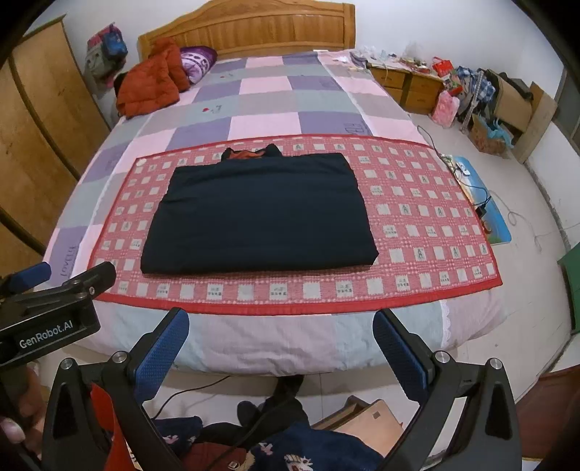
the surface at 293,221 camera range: 60.2 cm
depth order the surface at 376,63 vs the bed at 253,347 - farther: The surface at 376,63
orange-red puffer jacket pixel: 152,82
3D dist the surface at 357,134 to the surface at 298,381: 113.2 cm
